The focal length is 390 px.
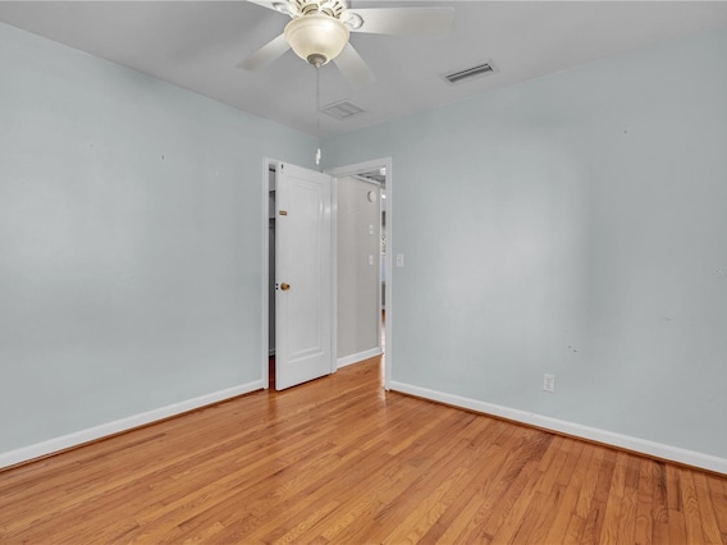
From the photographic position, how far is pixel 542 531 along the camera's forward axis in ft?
5.86

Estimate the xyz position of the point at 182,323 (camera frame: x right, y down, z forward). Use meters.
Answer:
(-1.46, 0.41, 3.06)

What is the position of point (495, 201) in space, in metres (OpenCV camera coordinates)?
(1.06, -0.57, 3.15)

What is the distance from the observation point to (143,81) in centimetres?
281

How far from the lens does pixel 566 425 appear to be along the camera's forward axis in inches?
110

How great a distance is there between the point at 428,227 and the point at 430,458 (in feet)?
6.28

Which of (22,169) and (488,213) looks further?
(488,213)

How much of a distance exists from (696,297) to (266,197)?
331 cm

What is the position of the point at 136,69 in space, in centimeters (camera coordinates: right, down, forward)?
(-165, -147, 275)

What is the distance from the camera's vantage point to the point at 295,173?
376 centimetres

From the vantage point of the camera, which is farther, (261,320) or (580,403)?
(261,320)

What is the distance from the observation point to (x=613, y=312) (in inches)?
104

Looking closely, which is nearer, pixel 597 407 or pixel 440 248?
pixel 597 407

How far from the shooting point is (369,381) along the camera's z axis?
3948 millimetres

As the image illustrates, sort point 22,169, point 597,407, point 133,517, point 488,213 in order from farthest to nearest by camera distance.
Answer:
point 488,213
point 597,407
point 22,169
point 133,517

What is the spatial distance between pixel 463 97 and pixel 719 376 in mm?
2582

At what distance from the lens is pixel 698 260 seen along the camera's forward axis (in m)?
2.40

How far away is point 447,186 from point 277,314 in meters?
1.95

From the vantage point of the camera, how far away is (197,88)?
305cm

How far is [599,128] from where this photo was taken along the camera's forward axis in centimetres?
270

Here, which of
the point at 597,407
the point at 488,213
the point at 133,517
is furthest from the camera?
the point at 488,213

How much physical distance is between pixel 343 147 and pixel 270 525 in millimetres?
3427

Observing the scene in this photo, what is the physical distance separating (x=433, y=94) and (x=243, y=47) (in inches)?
59.6
